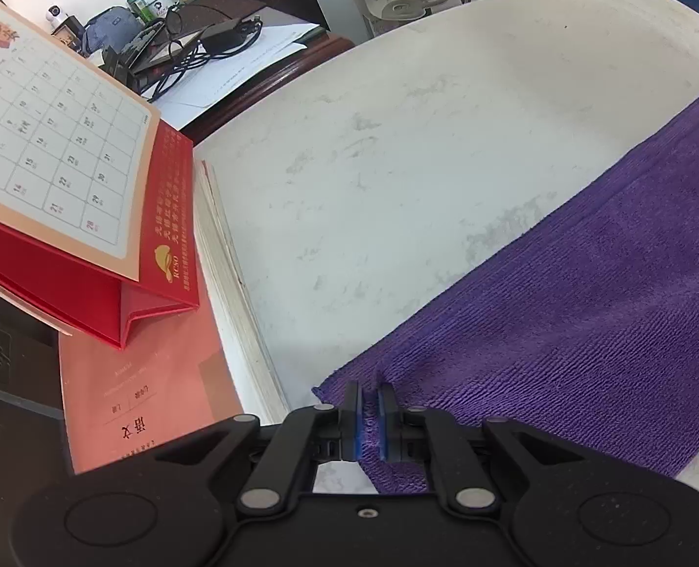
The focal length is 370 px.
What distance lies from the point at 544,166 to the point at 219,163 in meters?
0.262

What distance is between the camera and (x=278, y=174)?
26.7cm

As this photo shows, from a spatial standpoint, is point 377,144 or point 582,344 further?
point 377,144

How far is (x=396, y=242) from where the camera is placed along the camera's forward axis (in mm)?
209

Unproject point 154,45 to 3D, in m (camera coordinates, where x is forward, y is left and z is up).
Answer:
(0.731, 0.536, 0.654)

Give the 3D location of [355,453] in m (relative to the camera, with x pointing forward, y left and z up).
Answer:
(0.100, -0.001, -0.051)

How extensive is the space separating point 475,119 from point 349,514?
25.3 cm

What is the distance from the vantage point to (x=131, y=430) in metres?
0.178

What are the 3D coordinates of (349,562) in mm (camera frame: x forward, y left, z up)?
(42, 0, -41)

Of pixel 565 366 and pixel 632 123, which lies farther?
pixel 632 123

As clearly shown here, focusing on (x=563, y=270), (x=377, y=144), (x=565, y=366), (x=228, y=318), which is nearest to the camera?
(x=565, y=366)

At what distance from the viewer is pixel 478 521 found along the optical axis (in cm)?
4.9

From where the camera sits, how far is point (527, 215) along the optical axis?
0.189 meters

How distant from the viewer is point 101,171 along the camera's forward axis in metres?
0.163

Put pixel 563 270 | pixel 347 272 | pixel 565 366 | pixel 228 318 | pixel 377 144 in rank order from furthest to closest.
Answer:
pixel 377 144 → pixel 347 272 → pixel 228 318 → pixel 563 270 → pixel 565 366

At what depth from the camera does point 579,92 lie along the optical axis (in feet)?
0.704

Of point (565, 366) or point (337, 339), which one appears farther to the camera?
point (337, 339)

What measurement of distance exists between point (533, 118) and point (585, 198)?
7.8 centimetres

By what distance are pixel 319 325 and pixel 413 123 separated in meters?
0.160

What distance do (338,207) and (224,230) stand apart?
87 mm

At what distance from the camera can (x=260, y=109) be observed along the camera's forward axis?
32.0 cm

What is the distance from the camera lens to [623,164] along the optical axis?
178mm

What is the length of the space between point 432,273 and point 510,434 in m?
0.123
